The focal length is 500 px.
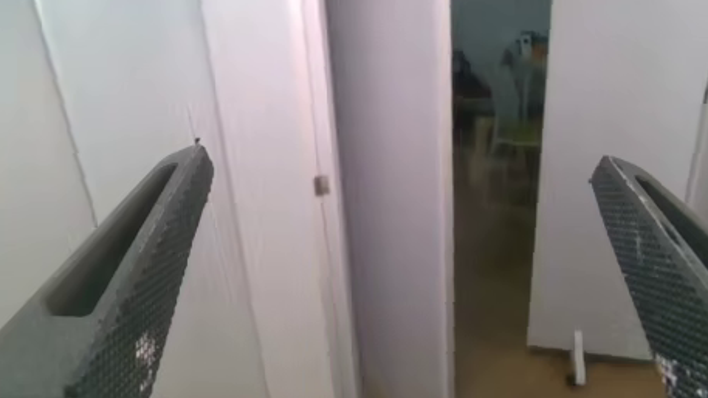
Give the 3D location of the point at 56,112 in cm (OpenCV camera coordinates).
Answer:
(-75.5, -22.0, 127.3)

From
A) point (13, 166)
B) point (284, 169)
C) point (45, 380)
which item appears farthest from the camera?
point (13, 166)

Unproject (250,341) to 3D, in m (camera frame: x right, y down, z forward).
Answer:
(-0.315, 0.434, 1.542)

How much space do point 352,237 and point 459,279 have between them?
0.957 m

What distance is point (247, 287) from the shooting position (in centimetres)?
147.5

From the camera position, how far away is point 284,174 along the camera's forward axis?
1.108 metres

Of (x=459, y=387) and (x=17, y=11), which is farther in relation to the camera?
(x=459, y=387)

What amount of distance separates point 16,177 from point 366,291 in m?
0.976

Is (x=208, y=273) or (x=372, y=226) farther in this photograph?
(x=208, y=273)

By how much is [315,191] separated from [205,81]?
44.6 cm

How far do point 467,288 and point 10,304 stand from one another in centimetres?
160.9

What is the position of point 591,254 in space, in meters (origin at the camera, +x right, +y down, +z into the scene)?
(0.725, 0.170, 1.525)

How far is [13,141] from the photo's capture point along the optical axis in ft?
4.132

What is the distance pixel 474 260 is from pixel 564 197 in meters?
0.896

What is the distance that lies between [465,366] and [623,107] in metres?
0.973

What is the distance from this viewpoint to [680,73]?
1.242 meters

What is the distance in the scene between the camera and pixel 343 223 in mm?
1150

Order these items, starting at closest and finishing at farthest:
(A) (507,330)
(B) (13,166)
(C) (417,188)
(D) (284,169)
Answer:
(D) (284,169) → (C) (417,188) → (B) (13,166) → (A) (507,330)

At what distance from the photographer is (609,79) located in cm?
129.6

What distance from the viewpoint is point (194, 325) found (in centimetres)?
152.3

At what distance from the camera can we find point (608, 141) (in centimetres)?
136.9

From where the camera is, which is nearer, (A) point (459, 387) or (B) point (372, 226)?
(B) point (372, 226)

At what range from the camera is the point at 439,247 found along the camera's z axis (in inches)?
47.54
